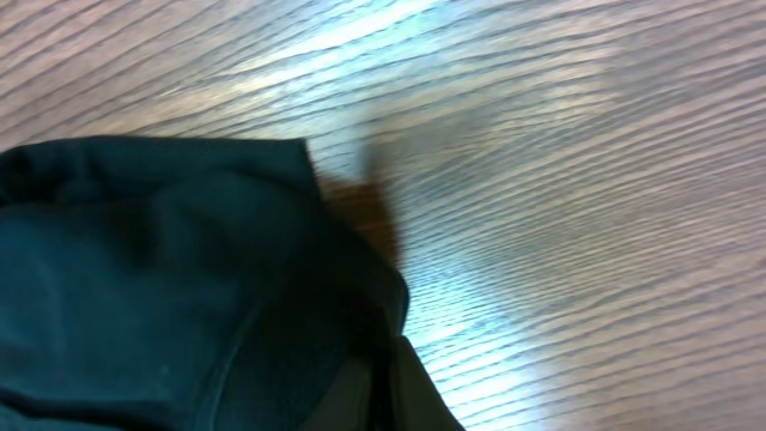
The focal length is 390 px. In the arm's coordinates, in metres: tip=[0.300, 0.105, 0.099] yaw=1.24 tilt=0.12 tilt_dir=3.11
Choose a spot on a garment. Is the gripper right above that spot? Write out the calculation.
Garment: pixel (204, 305)
Spot straight below the gripper: (388, 217)
Gap right in the image ≈ -0.091 m
Gap up in the image ≈ -0.042 m
Image right, in the arm's axes = (cos(yaw), sin(yaw)) = (cos(1.24), sin(1.24)) = (0.325, 0.946)
Image up, in the arm's axes = (-sin(yaw), cos(yaw)) = (-0.946, 0.325)
Move = gap right × image right + gap up × image up = -0.091 × (0.325, 0.946) + (-0.042) × (-0.946, 0.325) = (0.010, -0.100) m
New position = tip + move = (0.300, 0.105) + (0.010, -0.100) = (0.310, 0.005) m
Length of the move = √(0.010² + (-0.100)²) = 0.100 m
Lined up (within 0.02 m)? 0.100 ≥ 0.02, so no
